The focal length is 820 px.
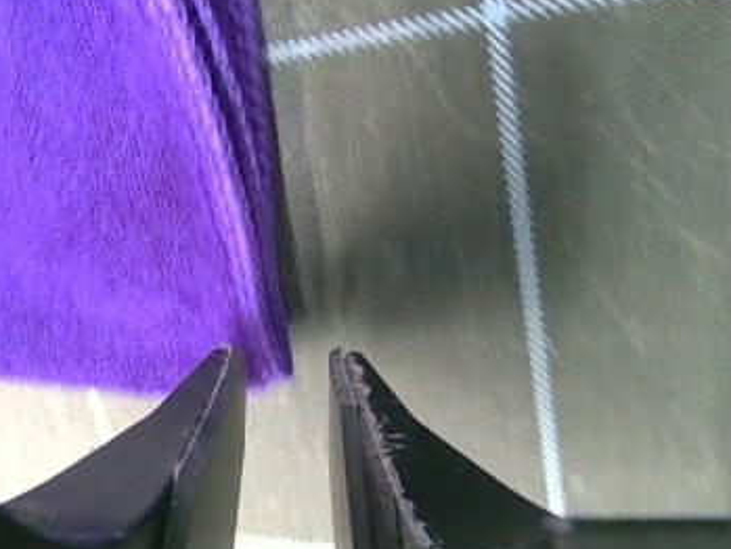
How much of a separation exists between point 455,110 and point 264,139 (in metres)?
0.034

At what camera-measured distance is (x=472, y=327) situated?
147mm

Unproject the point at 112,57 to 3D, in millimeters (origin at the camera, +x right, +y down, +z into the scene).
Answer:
(-43, -37, 137)

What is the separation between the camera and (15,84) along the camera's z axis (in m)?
0.145

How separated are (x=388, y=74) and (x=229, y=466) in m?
0.067

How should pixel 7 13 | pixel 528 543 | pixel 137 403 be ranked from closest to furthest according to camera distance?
pixel 528 543 < pixel 7 13 < pixel 137 403

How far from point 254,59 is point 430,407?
7.1 centimetres

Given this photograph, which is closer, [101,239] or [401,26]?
[401,26]

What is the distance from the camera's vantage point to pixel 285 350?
0.510 feet

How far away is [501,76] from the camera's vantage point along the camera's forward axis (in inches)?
5.04

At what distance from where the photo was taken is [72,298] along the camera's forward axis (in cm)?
16.0

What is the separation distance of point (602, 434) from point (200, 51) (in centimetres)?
9.5

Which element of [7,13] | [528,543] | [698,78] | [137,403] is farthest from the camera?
[137,403]

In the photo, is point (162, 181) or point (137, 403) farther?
point (137, 403)

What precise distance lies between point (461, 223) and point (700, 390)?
47 mm

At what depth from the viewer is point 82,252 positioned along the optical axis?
0.507 feet

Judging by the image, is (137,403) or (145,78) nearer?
(145,78)

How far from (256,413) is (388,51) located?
0.268 feet

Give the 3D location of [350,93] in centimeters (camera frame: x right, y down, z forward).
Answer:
(-0.3, -3.0, 13.7)

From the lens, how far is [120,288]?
155 mm

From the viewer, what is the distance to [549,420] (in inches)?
5.86

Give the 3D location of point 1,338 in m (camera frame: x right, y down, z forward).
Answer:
(-0.079, 0.014, 0.172)

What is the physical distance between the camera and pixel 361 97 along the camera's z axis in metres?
0.137
